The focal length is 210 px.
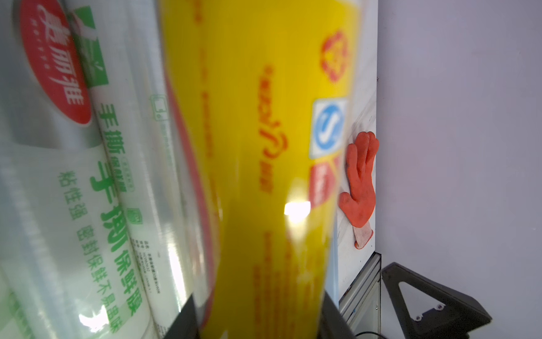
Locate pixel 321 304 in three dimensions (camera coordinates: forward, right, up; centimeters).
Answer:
(7.5, 1.8, -4.5)

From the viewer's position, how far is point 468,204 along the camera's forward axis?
0.413 m

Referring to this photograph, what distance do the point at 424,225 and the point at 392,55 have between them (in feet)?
1.147

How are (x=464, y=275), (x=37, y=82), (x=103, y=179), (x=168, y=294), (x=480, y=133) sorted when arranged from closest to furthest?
(x=37, y=82) → (x=103, y=179) → (x=168, y=294) → (x=480, y=133) → (x=464, y=275)

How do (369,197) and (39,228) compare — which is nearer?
(39,228)

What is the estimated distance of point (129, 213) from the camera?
11.1cm

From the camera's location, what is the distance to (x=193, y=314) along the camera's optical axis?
68 mm

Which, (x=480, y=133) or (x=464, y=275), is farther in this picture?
(x=464, y=275)

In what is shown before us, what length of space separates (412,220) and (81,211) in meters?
0.575

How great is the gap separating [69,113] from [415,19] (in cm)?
54.4

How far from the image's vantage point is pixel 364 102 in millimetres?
405

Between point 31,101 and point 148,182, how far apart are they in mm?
54

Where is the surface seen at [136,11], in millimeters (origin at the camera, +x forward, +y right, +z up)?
(105, -69, 75)

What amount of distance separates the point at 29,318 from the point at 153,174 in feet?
0.253

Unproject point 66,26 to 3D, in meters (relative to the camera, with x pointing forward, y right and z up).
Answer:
(0.089, -0.090, 0.059)

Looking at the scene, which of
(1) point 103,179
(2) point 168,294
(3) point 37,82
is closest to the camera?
(3) point 37,82

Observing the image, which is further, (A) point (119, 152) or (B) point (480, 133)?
(B) point (480, 133)

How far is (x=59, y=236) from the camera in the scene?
9.3 centimetres

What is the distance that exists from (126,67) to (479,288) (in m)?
0.657

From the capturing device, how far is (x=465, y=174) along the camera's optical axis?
406 mm

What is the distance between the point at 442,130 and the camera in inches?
16.39

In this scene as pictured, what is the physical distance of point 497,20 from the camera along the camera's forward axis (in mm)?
344

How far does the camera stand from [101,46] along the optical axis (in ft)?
0.309
